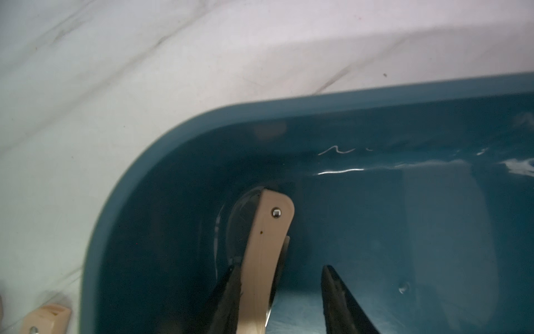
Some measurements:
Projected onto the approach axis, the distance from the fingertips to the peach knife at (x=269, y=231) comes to 1 cm.
